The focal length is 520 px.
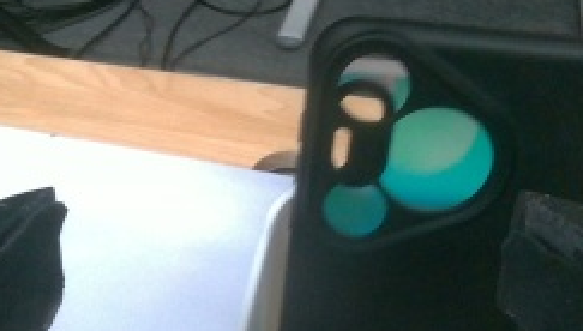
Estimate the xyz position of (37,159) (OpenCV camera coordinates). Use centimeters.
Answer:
(-15.7, -0.4, 30.6)

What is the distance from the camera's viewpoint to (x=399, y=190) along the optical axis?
15.0 cm

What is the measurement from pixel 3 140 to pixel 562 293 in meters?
0.326

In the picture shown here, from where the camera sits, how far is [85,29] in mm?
1470

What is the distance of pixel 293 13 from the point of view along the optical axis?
4.798ft

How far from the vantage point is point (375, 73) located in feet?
0.457

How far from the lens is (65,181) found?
295 millimetres

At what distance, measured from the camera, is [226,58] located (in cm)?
138.9

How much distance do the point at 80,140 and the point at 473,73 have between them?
0.831ft

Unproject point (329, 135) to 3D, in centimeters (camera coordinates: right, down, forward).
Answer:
(1.0, -0.8, 14.7)

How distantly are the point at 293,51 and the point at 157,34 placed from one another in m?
0.392

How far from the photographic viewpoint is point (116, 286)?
0.251 metres

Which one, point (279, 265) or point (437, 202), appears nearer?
point (437, 202)

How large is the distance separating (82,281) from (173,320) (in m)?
0.053

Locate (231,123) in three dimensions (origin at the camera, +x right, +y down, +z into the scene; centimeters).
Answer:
(-4.2, -2.9, 35.7)

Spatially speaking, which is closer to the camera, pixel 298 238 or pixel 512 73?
pixel 512 73

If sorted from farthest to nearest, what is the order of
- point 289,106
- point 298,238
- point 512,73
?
point 289,106, point 298,238, point 512,73

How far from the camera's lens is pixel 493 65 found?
13.6 centimetres

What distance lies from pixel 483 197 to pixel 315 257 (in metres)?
0.050

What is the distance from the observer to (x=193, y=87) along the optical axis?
0.382 metres

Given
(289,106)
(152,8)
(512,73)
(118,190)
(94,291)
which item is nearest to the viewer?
(512,73)

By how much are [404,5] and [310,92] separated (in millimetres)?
1497
